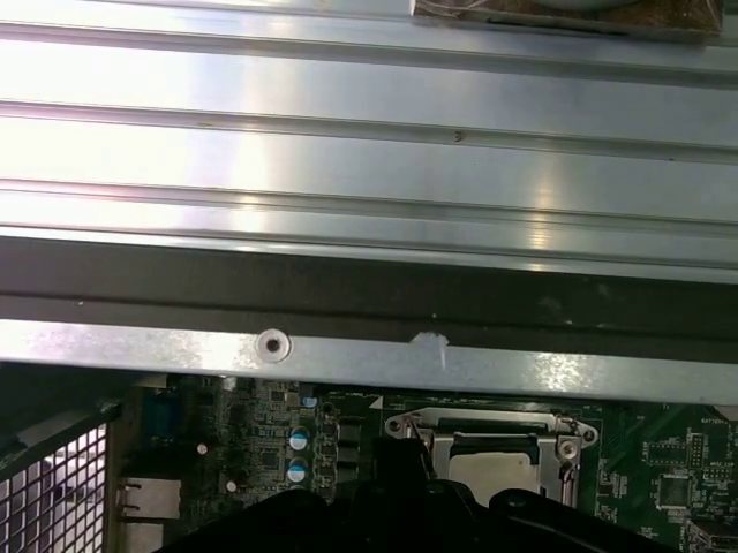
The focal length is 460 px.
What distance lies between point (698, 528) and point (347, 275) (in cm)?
25.0

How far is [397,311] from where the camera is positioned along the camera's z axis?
66 mm

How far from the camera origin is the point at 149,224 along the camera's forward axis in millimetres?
241

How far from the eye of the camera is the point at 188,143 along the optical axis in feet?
0.79

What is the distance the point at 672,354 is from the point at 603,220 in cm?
20.4

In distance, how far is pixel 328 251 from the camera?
0.24 meters

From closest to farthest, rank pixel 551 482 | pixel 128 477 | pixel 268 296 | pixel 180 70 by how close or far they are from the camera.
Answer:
pixel 268 296, pixel 128 477, pixel 551 482, pixel 180 70

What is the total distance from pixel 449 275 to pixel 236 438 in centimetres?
18.3

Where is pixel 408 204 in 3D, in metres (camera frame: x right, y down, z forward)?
(0.023, -0.042, 0.247)

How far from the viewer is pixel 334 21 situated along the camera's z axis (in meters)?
0.24

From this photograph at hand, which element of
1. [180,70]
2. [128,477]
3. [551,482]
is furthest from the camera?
[180,70]

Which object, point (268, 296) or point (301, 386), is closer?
point (268, 296)

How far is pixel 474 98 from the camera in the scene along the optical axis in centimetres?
24.1

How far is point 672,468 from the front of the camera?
221mm

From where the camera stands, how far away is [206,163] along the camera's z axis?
24.1 cm

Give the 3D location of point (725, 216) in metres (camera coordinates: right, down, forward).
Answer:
(0.198, -0.036, 0.249)

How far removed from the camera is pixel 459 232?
0.25 m

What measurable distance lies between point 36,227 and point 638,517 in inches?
13.40

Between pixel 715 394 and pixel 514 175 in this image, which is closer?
pixel 715 394

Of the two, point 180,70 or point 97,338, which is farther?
point 180,70

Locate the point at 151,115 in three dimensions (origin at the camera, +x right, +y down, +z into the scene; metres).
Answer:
(-0.112, -0.087, 0.237)

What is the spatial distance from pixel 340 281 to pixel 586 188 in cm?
22.5

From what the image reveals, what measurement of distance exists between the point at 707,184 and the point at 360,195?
19.0cm
